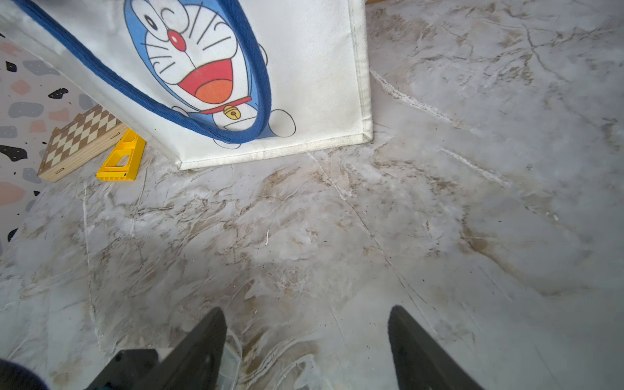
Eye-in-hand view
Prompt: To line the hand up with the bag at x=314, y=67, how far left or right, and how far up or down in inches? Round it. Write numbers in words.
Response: Right: zero inches, up: four inches.

